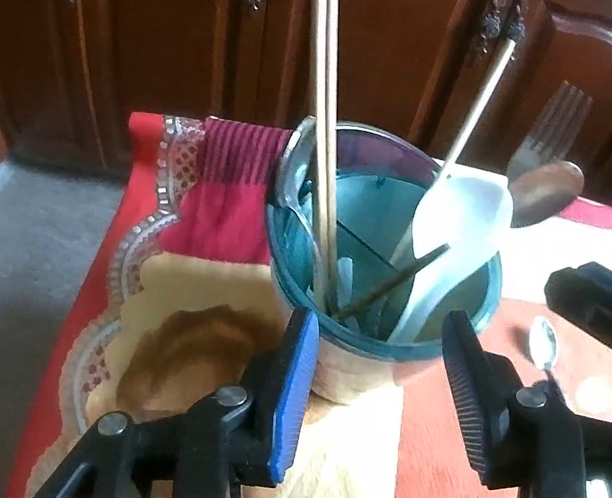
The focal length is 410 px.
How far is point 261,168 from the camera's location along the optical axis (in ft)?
1.105

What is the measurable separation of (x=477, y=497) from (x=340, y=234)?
0.650 feet

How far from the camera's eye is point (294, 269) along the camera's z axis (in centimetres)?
19.1

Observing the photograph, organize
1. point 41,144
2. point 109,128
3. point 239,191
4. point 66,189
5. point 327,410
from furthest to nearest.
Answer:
1. point 66,189
2. point 41,144
3. point 109,128
4. point 239,191
5. point 327,410

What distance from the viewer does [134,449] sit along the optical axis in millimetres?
71

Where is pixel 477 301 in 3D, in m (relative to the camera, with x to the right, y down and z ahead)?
(0.083, 0.027, 0.185)

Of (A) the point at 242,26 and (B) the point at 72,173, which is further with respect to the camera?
(B) the point at 72,173

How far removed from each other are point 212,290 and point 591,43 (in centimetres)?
71.6

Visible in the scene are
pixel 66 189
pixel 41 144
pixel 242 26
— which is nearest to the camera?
pixel 242 26

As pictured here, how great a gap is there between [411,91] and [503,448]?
714 millimetres

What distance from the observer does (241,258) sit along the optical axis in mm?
323

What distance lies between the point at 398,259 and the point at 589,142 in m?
0.745

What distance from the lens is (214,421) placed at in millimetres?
76

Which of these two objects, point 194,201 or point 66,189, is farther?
point 66,189

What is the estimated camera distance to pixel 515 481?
0.063 m

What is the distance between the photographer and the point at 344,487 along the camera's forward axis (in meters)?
0.223

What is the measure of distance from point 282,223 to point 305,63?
590 millimetres

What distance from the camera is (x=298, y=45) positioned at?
65.1 centimetres

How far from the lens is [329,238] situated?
21.7 cm

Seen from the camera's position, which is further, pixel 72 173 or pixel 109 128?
pixel 72 173

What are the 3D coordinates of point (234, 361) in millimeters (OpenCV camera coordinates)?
(-51, 77, 271)

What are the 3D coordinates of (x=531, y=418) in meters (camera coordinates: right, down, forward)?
(0.043, 0.035, 0.066)

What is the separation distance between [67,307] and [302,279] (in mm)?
837
